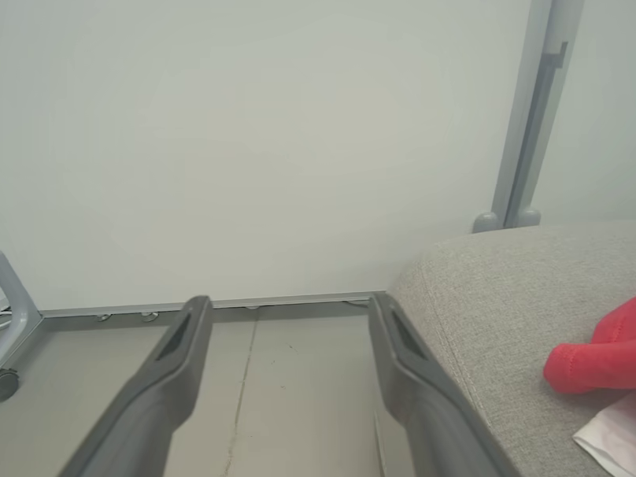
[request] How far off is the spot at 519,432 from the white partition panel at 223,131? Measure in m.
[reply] That's roughly 0.569 metres.
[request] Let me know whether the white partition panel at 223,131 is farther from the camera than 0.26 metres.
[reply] yes
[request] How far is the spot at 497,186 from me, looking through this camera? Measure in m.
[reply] About 0.716 metres.
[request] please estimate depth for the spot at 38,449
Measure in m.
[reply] I'd estimate 0.594 metres.
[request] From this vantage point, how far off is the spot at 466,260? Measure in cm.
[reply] The camera is 40.7 centimetres from the spot at 466,260.
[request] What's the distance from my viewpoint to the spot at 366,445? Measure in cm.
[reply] About 59.7 centimetres from the camera.
